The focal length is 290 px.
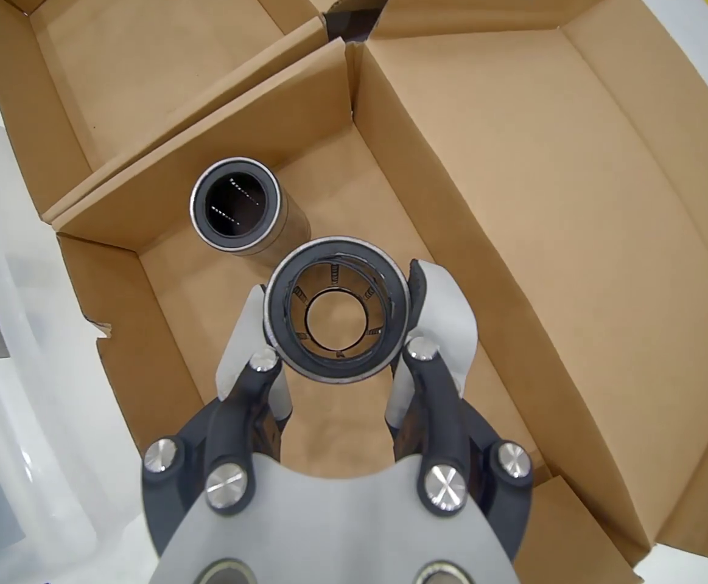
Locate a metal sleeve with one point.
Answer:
(293, 341)

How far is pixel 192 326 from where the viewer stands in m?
0.225

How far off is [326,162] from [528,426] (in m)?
0.239

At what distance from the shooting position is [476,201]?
5.80 inches

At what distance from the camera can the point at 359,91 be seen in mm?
187

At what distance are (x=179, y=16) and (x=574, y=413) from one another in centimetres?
42.1

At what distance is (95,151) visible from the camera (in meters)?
0.240

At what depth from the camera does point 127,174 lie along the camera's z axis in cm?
16.7

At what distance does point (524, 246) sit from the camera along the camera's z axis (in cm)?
14.8

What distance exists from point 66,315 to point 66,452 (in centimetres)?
11.8

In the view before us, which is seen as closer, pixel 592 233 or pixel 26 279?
pixel 592 233

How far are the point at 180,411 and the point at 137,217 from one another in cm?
13.8

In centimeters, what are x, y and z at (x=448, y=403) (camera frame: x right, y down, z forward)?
(2.4, 2.9, 7.5)

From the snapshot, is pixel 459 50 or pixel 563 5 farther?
pixel 563 5

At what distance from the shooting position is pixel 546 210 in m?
0.159

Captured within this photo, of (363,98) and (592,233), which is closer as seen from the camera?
(592,233)

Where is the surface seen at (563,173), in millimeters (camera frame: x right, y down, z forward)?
(127, -72, 173)

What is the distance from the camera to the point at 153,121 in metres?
0.236
